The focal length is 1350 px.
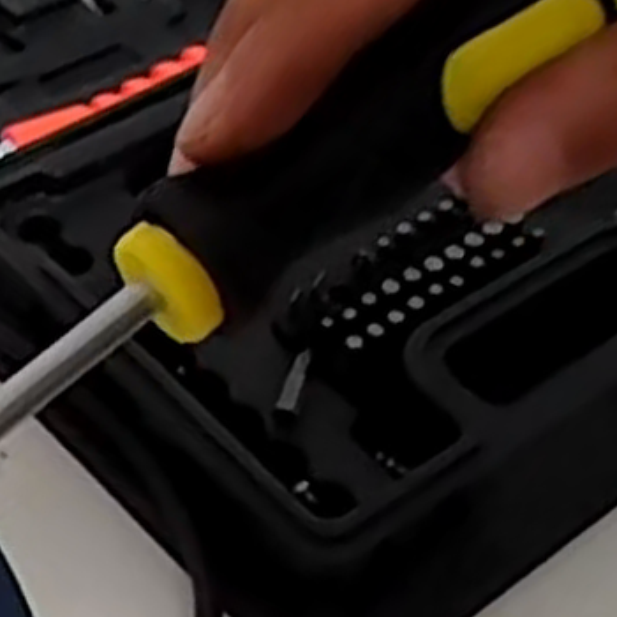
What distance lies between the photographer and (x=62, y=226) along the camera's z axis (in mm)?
403

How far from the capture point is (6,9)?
0.49 metres

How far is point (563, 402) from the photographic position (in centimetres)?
35.5

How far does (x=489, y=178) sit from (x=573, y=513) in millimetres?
204

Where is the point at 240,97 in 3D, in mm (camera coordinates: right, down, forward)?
(-9, -26, 170)

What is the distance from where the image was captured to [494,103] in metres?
0.18

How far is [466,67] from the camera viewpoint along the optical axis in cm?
18.2

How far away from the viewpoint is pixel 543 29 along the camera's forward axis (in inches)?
7.21

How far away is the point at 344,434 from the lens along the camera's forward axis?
13.88 inches

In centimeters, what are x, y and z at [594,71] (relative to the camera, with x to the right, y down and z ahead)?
(3.6, -3.0, 18.0)

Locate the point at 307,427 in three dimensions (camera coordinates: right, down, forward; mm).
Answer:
(0, 31, 352)

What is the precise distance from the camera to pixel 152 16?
50.3 cm

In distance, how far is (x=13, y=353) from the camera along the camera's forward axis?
38.1 centimetres
